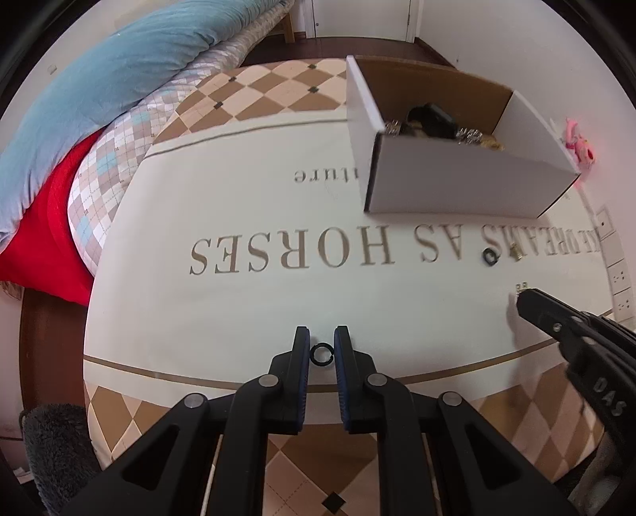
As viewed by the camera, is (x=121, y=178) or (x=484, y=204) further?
(x=121, y=178)

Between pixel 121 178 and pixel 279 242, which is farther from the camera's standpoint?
pixel 121 178

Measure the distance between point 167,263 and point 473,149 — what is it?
217 millimetres

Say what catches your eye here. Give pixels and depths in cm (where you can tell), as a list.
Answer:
- dark fluffy seat (55, 448)
- gold earring (516, 252): 15.0 cm
- white cardboard box (456, 183): 13.0 cm
- small black ring (321, 354)

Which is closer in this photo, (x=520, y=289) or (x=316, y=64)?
(x=520, y=289)

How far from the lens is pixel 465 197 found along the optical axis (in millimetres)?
142

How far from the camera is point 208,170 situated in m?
0.19

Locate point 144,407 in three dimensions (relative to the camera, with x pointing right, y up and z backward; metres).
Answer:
(-0.128, -0.101, -0.122)

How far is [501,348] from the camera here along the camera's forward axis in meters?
0.13

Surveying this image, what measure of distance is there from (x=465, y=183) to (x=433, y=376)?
0.12m

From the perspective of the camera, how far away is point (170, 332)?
0.467 ft

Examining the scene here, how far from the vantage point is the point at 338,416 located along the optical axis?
0.397 feet

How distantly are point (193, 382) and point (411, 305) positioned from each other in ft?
0.48

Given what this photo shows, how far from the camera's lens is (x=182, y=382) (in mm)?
130

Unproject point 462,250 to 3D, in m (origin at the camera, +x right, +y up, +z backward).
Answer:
(0.102, 0.013, -0.153)

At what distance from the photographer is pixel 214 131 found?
216mm

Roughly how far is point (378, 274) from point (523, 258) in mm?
130

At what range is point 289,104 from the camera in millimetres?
224
